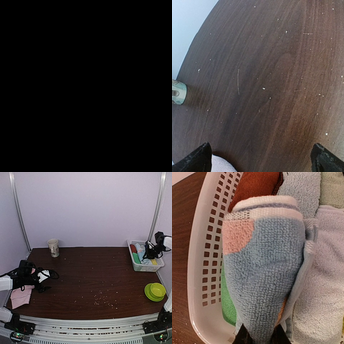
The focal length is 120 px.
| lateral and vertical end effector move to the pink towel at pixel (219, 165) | Left: 3.2 inches, down: 4.9 inches. |
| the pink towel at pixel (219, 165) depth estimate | 7.5 inches. |
